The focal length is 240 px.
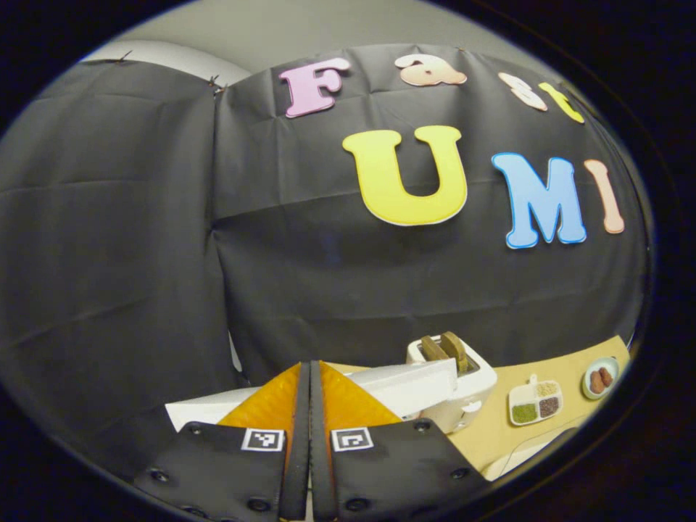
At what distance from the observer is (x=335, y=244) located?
2.263 feet

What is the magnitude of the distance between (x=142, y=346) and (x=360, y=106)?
42.80 inches

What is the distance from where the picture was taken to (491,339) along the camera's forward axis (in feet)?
2.068

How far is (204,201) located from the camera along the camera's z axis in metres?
0.728

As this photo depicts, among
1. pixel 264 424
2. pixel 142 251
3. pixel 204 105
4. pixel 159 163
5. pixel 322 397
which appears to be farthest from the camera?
pixel 204 105

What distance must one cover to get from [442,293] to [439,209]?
273mm

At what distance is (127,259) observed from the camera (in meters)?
0.421

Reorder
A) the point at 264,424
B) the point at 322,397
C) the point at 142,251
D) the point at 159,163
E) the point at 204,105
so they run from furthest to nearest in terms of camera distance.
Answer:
the point at 204,105 → the point at 159,163 → the point at 142,251 → the point at 322,397 → the point at 264,424

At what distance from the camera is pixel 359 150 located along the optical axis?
62.5 centimetres

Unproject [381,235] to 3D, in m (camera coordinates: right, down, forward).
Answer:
(0.097, -0.083, 0.651)

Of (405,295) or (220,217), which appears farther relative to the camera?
(220,217)

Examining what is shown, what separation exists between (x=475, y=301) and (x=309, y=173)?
0.677m

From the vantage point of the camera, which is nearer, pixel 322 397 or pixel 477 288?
pixel 322 397

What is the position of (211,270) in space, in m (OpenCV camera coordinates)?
(-0.487, 0.036, 0.725)

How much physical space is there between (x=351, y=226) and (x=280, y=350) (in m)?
0.589

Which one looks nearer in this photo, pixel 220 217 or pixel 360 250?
pixel 360 250

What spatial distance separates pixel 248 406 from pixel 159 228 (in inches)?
28.83

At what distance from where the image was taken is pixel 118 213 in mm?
395

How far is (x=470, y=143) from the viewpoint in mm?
541

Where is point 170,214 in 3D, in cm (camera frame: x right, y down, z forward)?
(-57.1, -17.9, 58.1)

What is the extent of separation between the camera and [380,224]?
0.643 meters

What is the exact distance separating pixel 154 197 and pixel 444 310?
100.5cm

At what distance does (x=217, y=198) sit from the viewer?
29.89 inches
